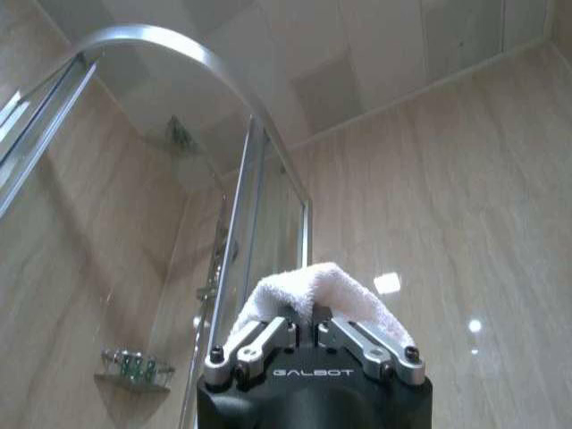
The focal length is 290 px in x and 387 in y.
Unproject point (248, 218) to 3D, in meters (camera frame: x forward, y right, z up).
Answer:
(0.985, -0.138, 0.002)

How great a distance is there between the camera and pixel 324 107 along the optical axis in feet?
4.824

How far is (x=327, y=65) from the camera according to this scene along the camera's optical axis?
4.406 feet

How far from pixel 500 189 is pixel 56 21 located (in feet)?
6.162

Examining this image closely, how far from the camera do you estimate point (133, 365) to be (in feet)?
4.057

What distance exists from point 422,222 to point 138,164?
4.639 ft

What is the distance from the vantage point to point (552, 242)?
2.897 ft

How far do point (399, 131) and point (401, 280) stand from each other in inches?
22.53

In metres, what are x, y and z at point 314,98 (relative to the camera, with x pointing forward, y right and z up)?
(1.443, 0.121, 0.447)

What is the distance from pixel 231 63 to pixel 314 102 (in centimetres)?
41.9

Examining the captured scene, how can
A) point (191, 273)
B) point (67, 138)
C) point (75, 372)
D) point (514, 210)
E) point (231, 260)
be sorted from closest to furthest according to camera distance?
point (231, 260) → point (514, 210) → point (75, 372) → point (67, 138) → point (191, 273)

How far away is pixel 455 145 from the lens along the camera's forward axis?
1.185m

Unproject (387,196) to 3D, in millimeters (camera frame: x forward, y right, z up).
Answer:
(1219, 409, 72)

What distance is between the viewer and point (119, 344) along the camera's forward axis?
1284 millimetres

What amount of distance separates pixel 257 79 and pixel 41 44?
0.915m

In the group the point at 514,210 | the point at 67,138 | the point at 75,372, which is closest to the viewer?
the point at 514,210

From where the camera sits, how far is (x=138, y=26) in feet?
3.094

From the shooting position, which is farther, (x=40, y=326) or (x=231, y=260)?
(x=40, y=326)

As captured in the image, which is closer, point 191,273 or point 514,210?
point 514,210

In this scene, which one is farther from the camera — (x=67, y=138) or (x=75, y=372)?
(x=67, y=138)

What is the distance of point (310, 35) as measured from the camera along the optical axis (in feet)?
4.161

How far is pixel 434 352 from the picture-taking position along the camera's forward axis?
34.79 inches

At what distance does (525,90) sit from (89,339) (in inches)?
75.13
